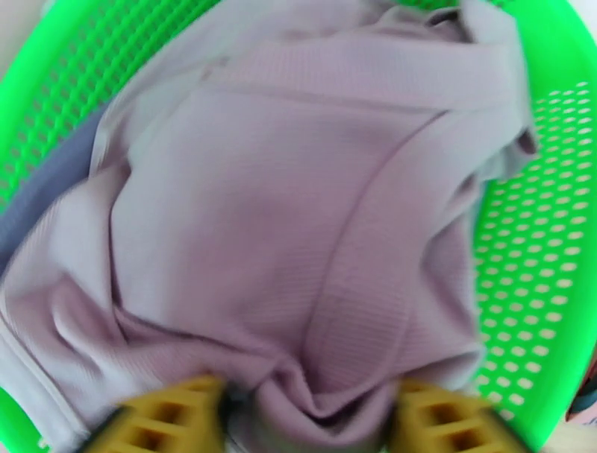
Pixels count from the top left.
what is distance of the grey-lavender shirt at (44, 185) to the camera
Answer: 90 mm
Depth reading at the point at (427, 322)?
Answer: 76 mm
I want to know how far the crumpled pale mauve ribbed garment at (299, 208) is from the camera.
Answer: 80 mm
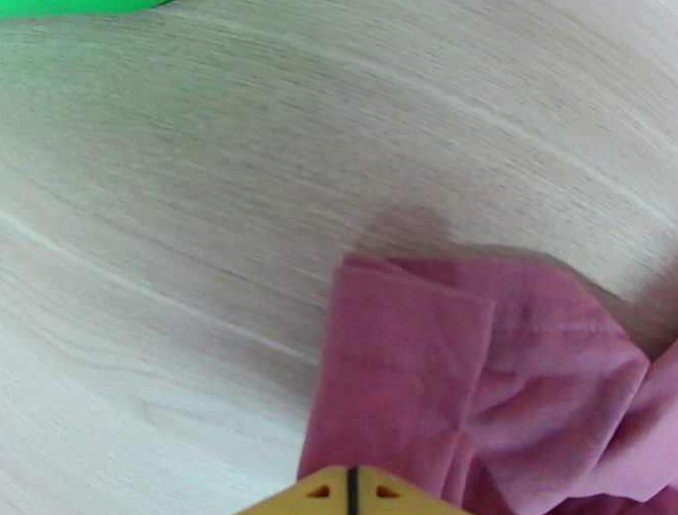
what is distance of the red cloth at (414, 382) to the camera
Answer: 112 mm
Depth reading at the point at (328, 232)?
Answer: 123 mm
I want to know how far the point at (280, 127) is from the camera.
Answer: 124 mm
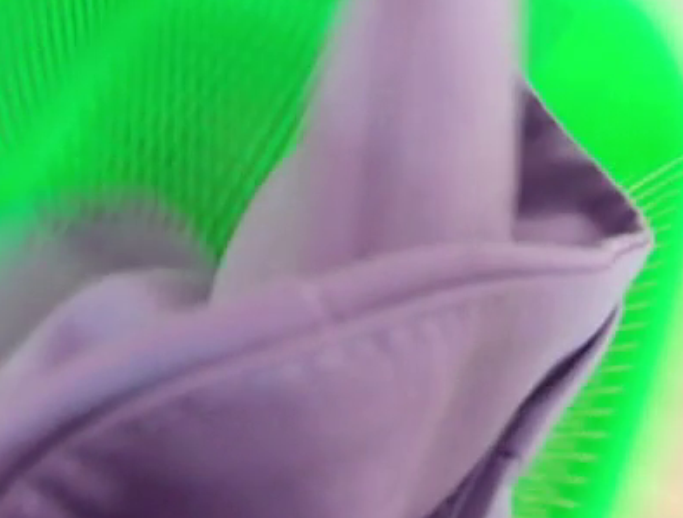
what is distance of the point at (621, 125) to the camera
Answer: 264 mm
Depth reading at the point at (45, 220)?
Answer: 256 mm
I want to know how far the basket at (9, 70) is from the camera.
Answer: 234 mm
